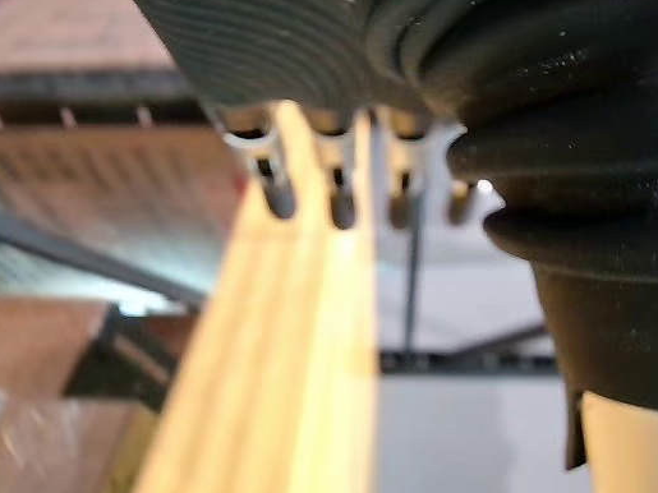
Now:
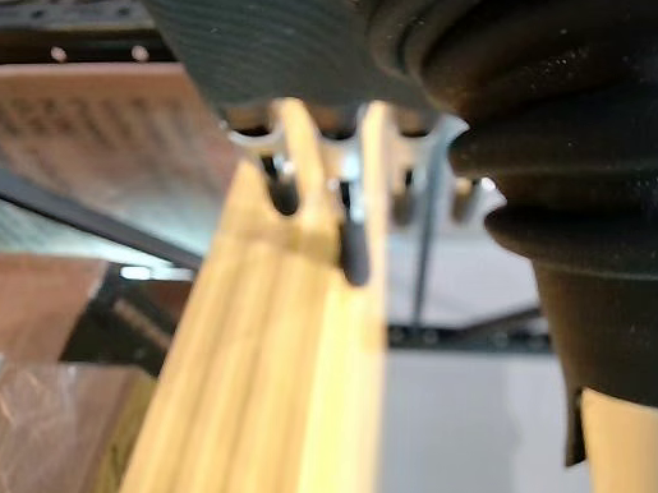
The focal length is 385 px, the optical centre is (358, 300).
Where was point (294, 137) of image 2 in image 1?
hidden
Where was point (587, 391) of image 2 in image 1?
on the gripper
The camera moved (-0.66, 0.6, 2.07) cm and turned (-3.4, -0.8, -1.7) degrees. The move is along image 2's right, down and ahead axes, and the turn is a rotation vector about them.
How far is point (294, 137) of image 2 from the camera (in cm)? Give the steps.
Same point in image 1: hidden, so can't triangulate
Depth by eye ~ 17.9 cm
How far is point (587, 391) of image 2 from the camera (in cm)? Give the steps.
Same point in image 1: it moves with the camera, so can't triangulate
Depth by eye ~ 7.4 cm
